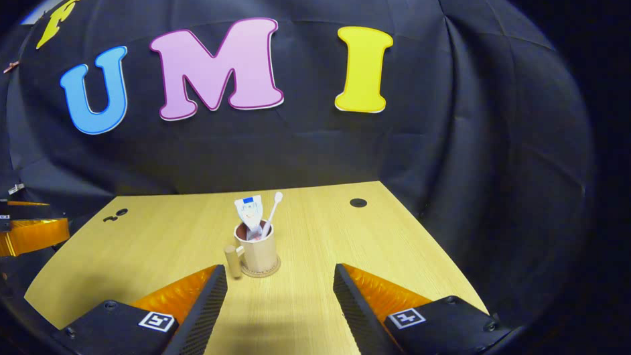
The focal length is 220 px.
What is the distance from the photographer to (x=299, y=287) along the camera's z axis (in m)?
0.373

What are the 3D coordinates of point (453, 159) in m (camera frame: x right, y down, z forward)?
(0.488, -0.067, 0.639)

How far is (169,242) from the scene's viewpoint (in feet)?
1.484

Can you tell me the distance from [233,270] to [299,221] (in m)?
0.258

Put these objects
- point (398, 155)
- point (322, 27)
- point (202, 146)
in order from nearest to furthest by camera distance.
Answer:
point (322, 27)
point (202, 146)
point (398, 155)

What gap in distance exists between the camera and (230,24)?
401mm

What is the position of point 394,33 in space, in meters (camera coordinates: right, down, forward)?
(0.285, -0.512, 0.505)

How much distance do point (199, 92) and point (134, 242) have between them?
0.524m

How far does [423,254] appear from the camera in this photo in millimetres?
434

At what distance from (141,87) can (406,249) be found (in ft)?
2.849

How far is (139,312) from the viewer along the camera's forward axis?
5.2cm

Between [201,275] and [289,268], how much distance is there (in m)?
0.340

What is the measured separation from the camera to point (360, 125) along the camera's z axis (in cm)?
66.4

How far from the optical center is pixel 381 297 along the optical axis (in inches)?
3.92

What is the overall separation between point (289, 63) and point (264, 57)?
7.0 centimetres

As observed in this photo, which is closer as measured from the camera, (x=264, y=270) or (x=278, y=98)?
(x=264, y=270)

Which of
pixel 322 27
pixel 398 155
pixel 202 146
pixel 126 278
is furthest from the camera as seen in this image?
pixel 398 155

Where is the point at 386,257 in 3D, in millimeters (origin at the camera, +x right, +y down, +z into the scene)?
(168, 203, 443)

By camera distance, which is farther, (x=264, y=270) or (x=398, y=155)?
(x=398, y=155)

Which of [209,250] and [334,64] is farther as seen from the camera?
[334,64]

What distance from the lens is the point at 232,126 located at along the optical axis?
0.573 meters

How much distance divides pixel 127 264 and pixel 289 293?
16.16 inches

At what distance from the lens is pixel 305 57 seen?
0.513 m
